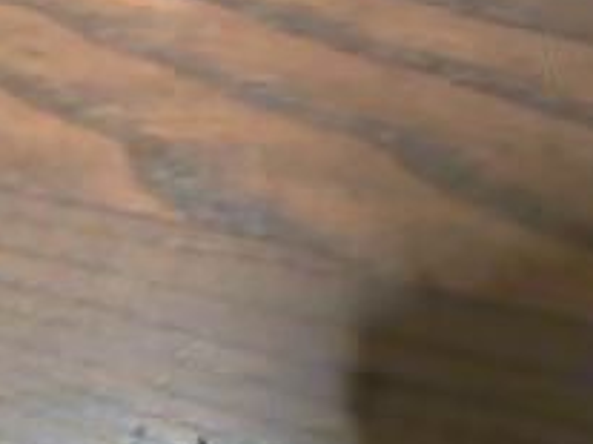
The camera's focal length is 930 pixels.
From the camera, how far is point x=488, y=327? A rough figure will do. Approx. 15 centimeters.
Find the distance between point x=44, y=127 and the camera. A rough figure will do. Approx. 16 centimeters.
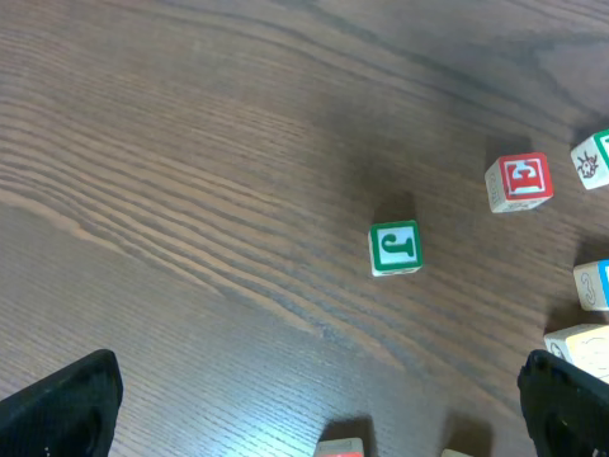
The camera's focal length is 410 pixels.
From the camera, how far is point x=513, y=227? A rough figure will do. Approx. 28 centimeters.
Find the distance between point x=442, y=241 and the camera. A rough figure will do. Approx. 29 centimeters.
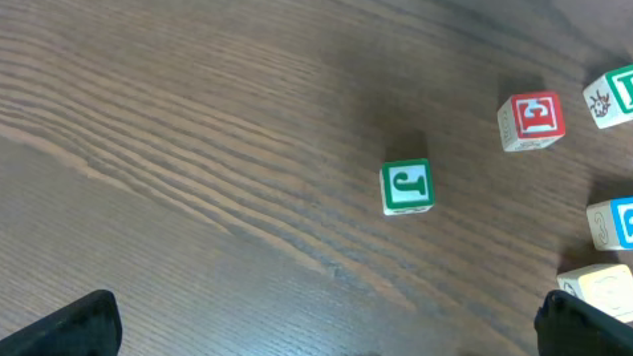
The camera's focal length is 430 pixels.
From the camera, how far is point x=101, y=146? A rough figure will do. Approx. 33 centimeters.
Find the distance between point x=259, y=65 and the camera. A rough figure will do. Approx. 33 centimeters.
